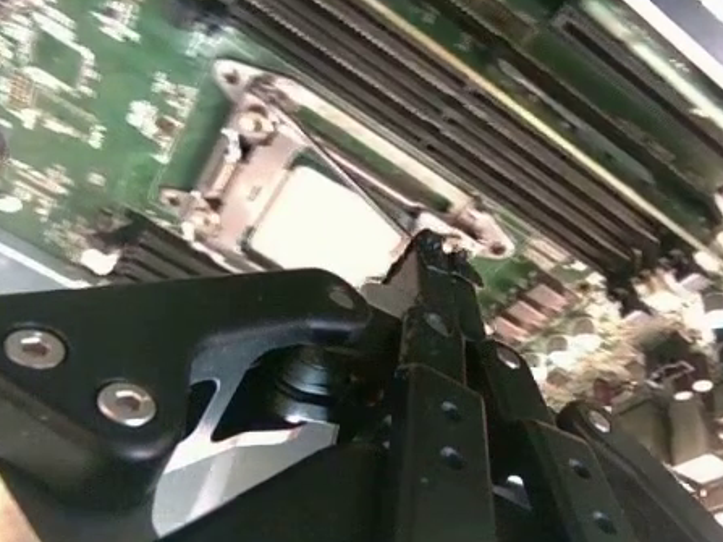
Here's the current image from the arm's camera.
Query: What's the distance to point (105, 133) from the camera position?
Result: about 20.9 centimeters
Query: Please compute the straight-line distance between the chip at (319, 225) and point (342, 539).
Result: about 14.1 centimeters
Query: how far is point (105, 133) from point (642, 7) in real life
Result: about 17.3 centimeters
Query: I'd like the distance from the camera to the chip at (319, 225).
Result: about 20.3 centimeters
Query: Depth estimate for point (16, 473), please.
Result: about 6.8 centimeters
Query: Check the photo: how much farther is point (442, 133) than point (448, 460)?
Result: about 9.8 centimeters
